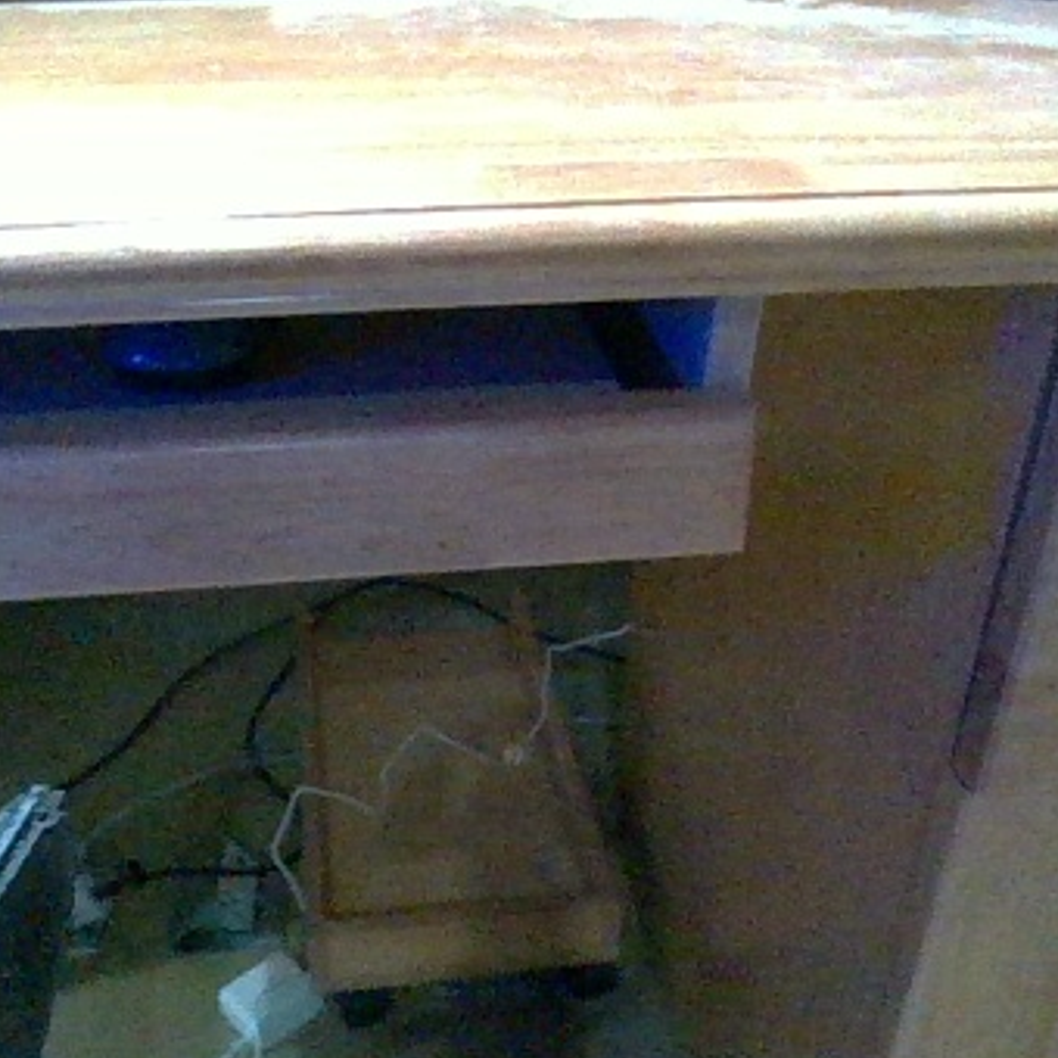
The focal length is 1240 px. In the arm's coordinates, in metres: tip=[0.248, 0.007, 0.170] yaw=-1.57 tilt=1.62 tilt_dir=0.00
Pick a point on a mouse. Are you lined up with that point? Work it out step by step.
Mouse: at (178, 350)
Spot straight below the gripper: (563, 1031)
Gap right in the picture ≈ -0.091 m
Gap up in the picture ≈ 0.259 m
Picture right, in the arm's axes = (cos(yaw), sin(yaw)) = (cos(-1.57), sin(-1.57)) = (0.001, -1.000)
Picture up, in the arm's axes = (-sin(yaw), cos(yaw)) = (1.000, 0.001)
Move = gap right · picture right + gap up · picture up = -0.091 · (0.001, -1.000) + 0.259 · (1.000, 0.001) = (0.259, 0.091) m
New position = tip + move = (0.248, 0.007) + (0.259, 0.091) = (0.507, 0.098) m
Distance to move = √(0.259² + 0.091²) = 0.275 m
Lined up (within 0.02 m)? 0.275 ≥ 0.02, so no
